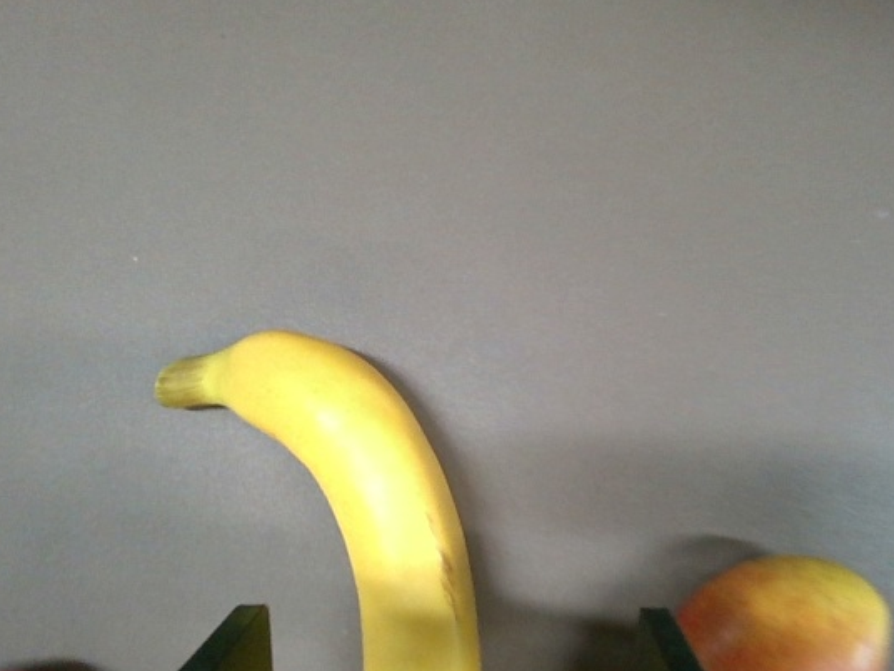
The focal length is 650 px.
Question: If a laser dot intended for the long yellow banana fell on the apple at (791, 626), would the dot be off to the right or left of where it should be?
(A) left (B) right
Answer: B

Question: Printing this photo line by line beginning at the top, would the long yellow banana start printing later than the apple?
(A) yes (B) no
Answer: B

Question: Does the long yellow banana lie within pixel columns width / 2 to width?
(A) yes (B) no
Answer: B

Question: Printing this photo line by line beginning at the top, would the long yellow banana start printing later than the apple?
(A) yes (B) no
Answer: B

